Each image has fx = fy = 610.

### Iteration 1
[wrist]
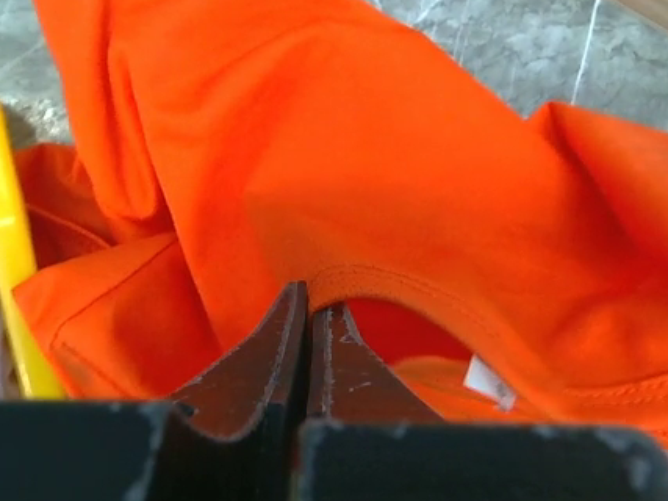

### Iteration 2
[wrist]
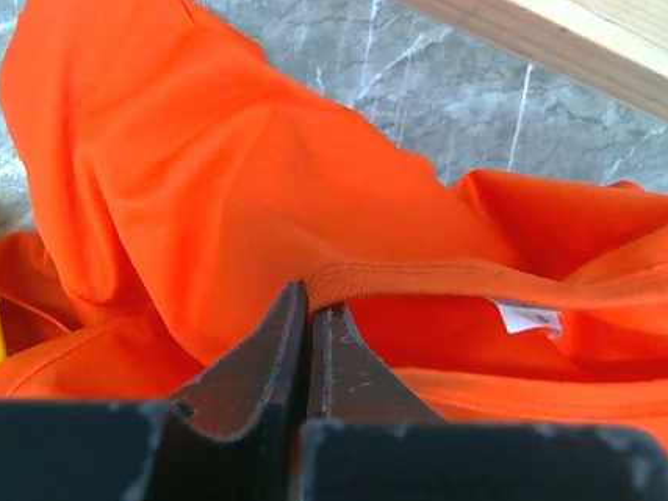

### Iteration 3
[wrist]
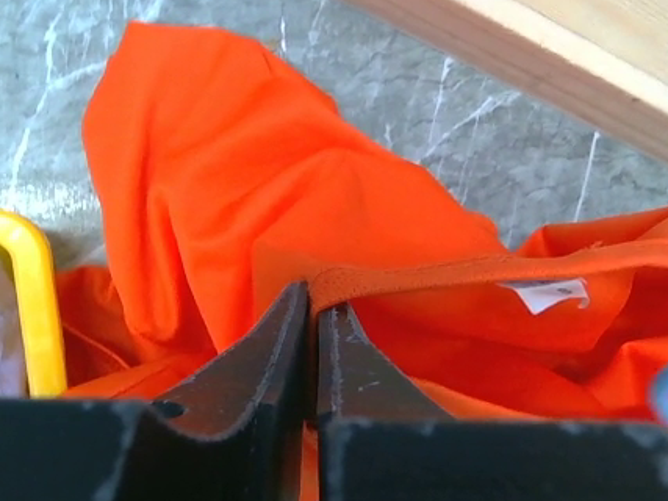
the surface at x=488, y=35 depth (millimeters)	300
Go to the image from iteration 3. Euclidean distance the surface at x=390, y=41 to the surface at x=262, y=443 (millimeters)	284
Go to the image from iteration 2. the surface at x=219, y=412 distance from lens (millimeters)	76
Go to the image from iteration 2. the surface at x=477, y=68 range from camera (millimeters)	354
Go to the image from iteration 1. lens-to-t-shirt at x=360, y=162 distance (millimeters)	219
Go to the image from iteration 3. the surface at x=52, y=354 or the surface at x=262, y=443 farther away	surface at x=52, y=354
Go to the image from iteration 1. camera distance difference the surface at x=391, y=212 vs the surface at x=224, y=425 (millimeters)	140
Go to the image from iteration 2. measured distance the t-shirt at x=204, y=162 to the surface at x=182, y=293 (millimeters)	54
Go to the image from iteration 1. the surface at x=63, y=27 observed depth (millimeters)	220
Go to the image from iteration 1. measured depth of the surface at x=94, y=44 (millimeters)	219
